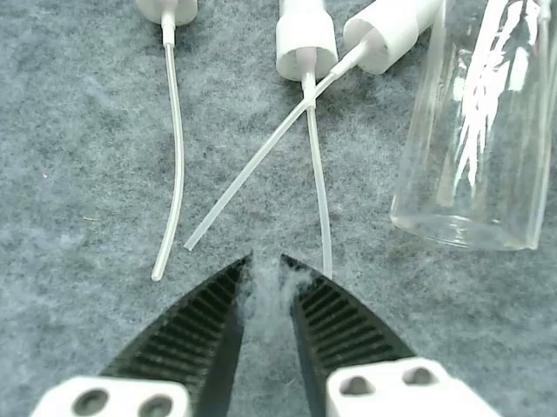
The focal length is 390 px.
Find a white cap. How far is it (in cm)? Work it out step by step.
Pixel: (305, 26)
Edge pixels: (276, 40), (334, 40)
Span in pixels = 334 - 276 = 58 px
Actual span ≈ 2.2 cm
Distance = focal length · actual span / span in pixels = 390 · 2.2 / 58 = 14.8 cm
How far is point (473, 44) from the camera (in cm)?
13.3
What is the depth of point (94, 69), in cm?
16.6
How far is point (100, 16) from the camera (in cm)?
17.1
